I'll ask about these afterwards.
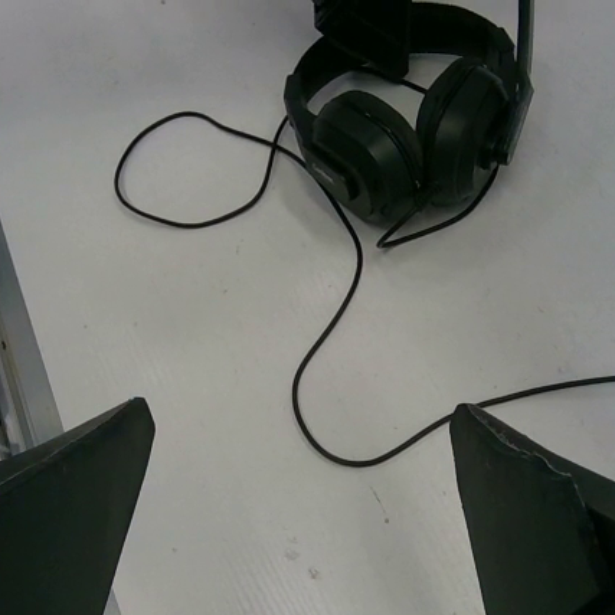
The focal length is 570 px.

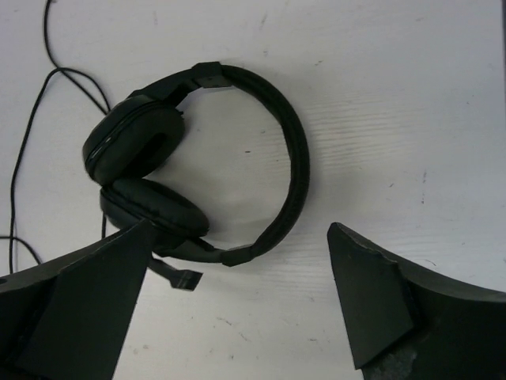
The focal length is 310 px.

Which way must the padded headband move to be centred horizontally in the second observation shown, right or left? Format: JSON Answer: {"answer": "right"}
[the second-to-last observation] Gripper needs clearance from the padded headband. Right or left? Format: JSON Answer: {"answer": "left"}
